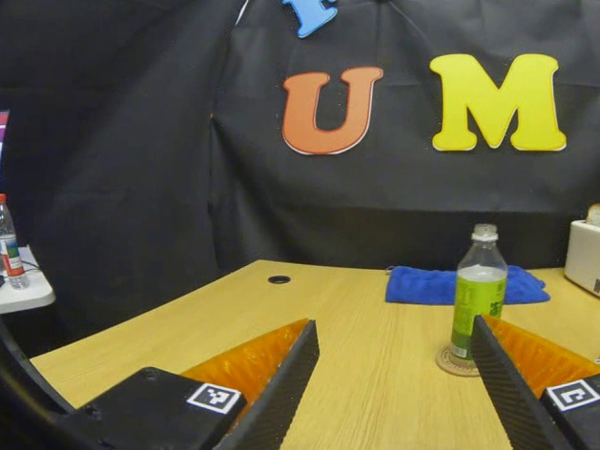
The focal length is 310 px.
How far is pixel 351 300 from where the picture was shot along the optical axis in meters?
0.553

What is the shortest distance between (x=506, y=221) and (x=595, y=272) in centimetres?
25.3

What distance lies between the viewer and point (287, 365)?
110mm

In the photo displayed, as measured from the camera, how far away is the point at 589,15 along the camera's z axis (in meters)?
0.321

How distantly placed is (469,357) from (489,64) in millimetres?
714

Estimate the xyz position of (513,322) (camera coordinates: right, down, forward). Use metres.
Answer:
(0.318, 0.190, 0.366)

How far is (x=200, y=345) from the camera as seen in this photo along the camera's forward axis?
39.9 cm

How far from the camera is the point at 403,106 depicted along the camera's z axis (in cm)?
65.4

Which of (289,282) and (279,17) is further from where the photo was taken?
(279,17)

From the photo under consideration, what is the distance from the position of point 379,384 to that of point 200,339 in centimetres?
26.6

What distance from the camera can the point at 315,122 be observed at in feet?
2.554

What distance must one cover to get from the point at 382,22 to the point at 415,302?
2.799 feet

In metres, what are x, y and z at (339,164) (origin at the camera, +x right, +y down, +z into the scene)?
(0.096, -0.173, 0.746)

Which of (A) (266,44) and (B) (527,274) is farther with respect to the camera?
(A) (266,44)

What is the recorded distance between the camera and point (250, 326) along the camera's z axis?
46.6cm

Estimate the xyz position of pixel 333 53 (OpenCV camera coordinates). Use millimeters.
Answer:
(64, -569, 760)

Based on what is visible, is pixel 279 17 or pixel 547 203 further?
pixel 279 17

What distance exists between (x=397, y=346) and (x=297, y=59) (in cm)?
90.5

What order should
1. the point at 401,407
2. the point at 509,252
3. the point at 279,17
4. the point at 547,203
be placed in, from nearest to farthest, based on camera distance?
the point at 401,407 → the point at 547,203 → the point at 509,252 → the point at 279,17

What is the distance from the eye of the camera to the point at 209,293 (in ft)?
1.989

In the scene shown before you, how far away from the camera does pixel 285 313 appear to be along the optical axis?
513 millimetres

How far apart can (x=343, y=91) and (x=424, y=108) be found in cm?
23.3

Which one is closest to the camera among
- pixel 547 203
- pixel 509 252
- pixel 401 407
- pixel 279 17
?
pixel 401 407
